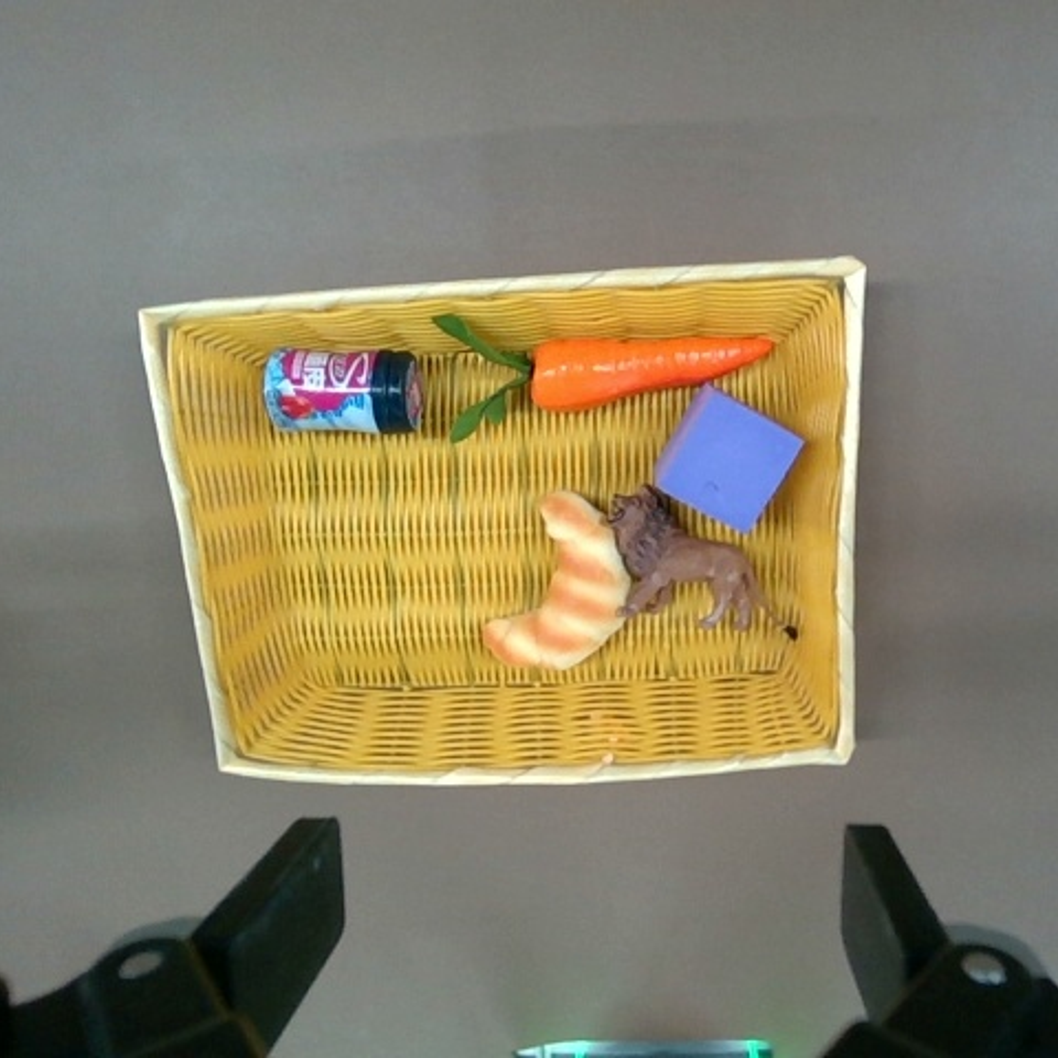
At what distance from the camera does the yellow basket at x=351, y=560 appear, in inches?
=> 21.6
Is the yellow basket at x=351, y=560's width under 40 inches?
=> Yes
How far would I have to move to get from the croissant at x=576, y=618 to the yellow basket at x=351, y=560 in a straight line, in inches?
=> 6.1
